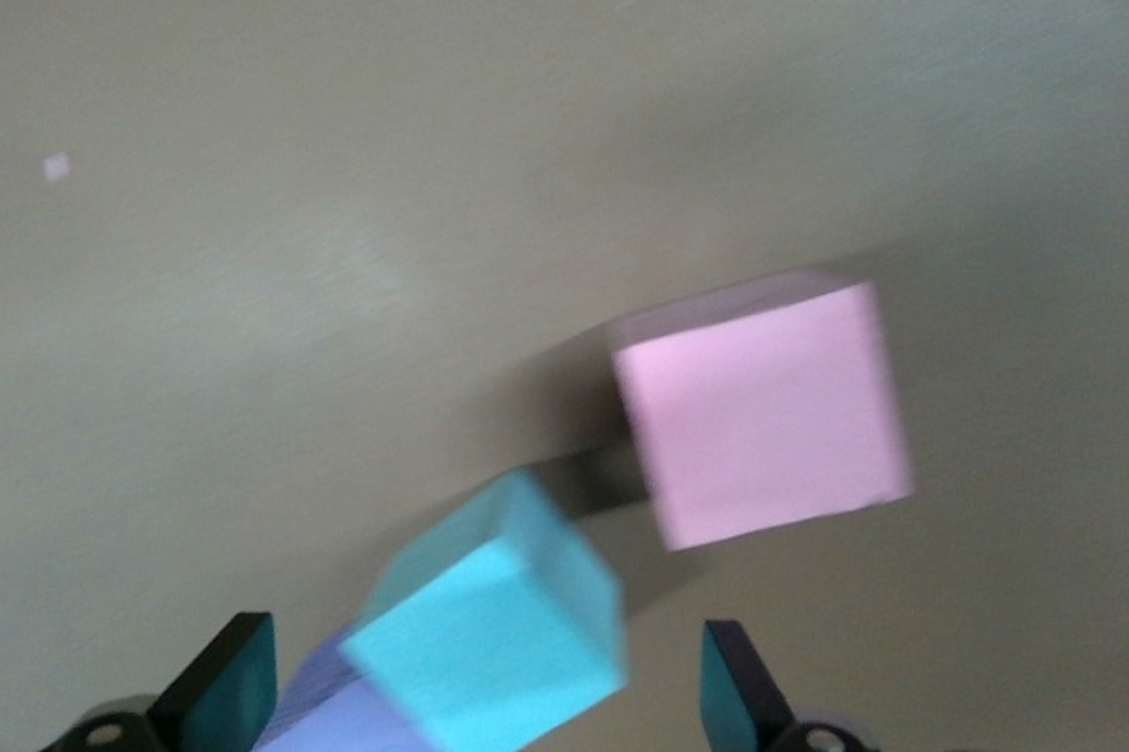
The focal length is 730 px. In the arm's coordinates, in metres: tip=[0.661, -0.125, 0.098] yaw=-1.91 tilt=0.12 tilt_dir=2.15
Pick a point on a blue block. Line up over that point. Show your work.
Blue block: at (488, 632)
Spot straight below the gripper: (509, 574)
Gap right in the picture ≈ -0.006 m
Gap up in the picture ≈ -0.018 m
Picture right, in the arm's axes = (cos(yaw), sin(yaw)) = (cos(-1.91), sin(-1.91)) = (-0.333, -0.943)
Picture up, in the arm's axes = (-sin(yaw), cos(yaw)) = (0.943, -0.333)
Move = gap right × picture right + gap up × picture up = -0.006 × (-0.333, -0.943) + (-0.018) × (0.943, -0.333) = (-0.015, 0.012) m
New position = tip + move = (0.661, -0.125) + (-0.015, 0.012) = (0.646, -0.113) m
Length of the move = √((-0.015)² + 0.012²) = 0.019 m
Already lined up (within 0.02 m)? 0.019 < 0.02, so yes
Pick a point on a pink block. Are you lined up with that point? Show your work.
Pink block: at (756, 385)
Spot straight below the gripper: (509, 574)
Gap right in the picture ≈ 0.068 m
Gap up in the picture ≈ 0.055 m
Picture right, in the arm's axes = (cos(yaw), sin(yaw)) = (cos(-1.91), sin(-1.91)) = (-0.333, -0.943)
Picture up, in the arm's axes = (-sin(yaw), cos(yaw)) = (0.943, -0.333)
Move = gap right × picture right + gap up × picture up = 0.068 × (-0.333, -0.943) + 0.055 × (0.943, -0.333) = (0.029, -0.082) m
New position = tip + move = (0.661, -0.125) + (0.029, -0.082) = (0.690, -0.207) m
Length of the move = √(0.029² + (-0.082)²) = 0.087 m
Lined up (within 0.02 m)? 0.087 ≥ 0.02, so no
